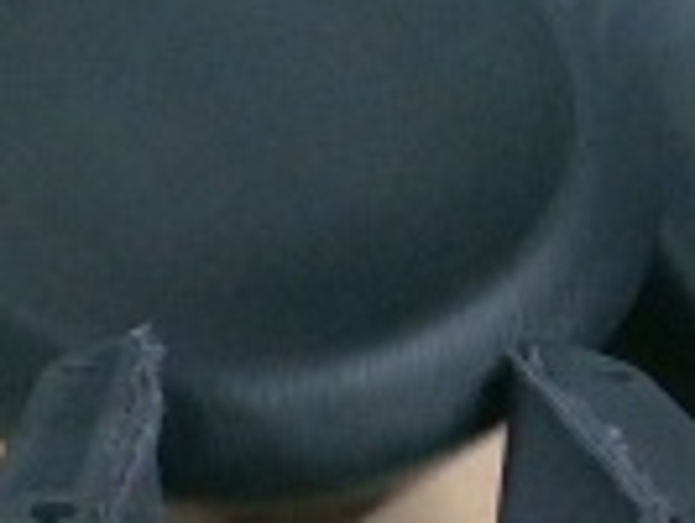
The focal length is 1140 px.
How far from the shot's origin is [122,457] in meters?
0.082

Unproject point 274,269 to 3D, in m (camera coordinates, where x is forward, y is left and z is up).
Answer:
(0.128, 0.008, -0.001)

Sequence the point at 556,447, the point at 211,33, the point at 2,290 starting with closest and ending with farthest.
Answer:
1. the point at 556,447
2. the point at 2,290
3. the point at 211,33

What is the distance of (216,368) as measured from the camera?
0.343 ft

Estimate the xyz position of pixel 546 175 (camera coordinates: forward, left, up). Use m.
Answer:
(0.131, -0.022, 0.009)

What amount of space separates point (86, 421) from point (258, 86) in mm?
84

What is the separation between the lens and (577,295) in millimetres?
120

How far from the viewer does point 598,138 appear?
0.447ft

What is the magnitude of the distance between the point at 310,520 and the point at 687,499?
0.219ft

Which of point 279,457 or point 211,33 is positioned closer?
point 279,457

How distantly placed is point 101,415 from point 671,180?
90 mm

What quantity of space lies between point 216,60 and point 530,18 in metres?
0.043

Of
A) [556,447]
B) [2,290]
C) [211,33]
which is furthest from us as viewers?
[211,33]

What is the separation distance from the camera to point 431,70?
6.26 inches

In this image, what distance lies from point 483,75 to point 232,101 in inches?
1.33

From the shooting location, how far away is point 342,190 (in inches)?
5.56

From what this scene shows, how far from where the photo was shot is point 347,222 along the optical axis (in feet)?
0.444

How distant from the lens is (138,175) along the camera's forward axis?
14.6 centimetres

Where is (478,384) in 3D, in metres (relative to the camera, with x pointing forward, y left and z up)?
(0.110, -0.012, -0.012)

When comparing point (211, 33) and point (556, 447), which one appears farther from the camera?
point (211, 33)

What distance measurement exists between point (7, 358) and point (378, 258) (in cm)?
4.1

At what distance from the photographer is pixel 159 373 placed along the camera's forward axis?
0.100m
